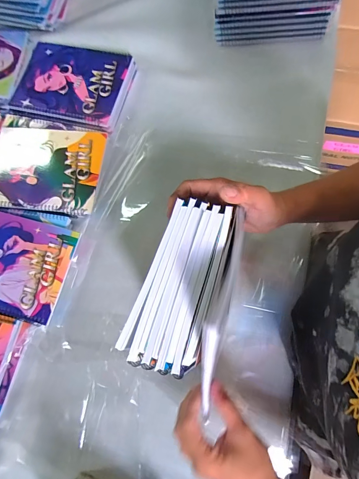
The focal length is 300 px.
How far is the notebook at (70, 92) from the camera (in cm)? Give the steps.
Edge pixels: (23, 73), (120, 93)
True size ~ 18.3 cm
Apparent size = sqrt((120 - 23)**2 + (93 - 73)**2) = 99 px
Depth = focal length * true size / apparent size = 300 * 18.3 / 99 = 55.5 cm
